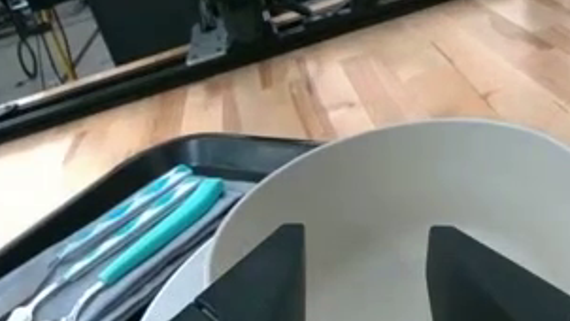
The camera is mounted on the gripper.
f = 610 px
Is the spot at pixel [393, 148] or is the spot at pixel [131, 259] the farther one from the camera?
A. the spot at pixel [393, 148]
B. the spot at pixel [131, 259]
B

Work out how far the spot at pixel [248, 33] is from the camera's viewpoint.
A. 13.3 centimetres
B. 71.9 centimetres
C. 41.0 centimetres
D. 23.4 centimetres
B

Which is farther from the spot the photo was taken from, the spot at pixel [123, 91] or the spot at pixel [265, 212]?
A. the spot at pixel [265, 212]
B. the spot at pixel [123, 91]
B

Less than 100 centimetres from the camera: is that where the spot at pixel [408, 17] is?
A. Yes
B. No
A

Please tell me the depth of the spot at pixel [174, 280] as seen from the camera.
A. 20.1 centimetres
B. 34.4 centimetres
B

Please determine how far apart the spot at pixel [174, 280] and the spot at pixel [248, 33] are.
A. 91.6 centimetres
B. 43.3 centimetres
B

